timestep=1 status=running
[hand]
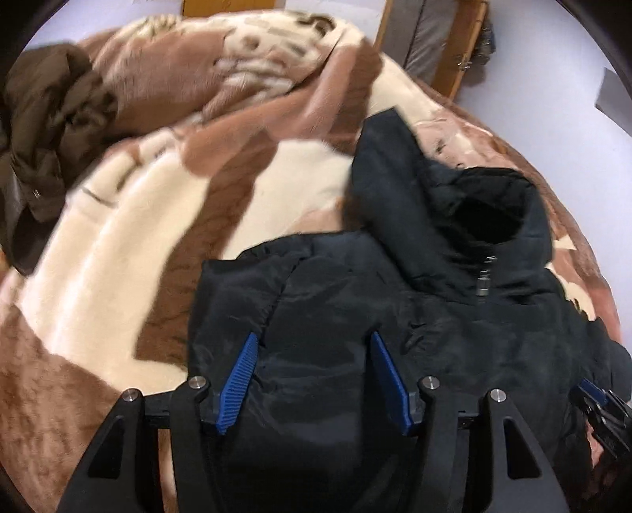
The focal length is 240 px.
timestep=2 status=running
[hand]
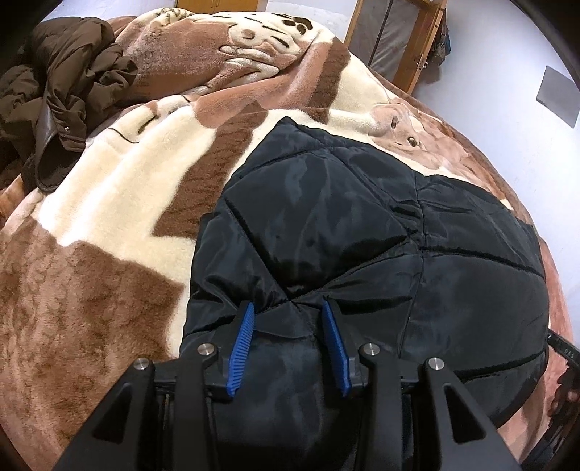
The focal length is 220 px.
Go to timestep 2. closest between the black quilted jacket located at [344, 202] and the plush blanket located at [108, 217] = The black quilted jacket
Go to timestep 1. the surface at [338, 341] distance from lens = 12 cm
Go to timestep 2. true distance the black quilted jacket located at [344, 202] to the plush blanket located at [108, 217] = 23 cm
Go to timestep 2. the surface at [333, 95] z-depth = 43 cm
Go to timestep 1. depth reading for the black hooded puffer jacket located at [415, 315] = 15 cm
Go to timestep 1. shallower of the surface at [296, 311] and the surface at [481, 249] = The surface at [296, 311]
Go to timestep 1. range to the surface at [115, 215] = 20 cm
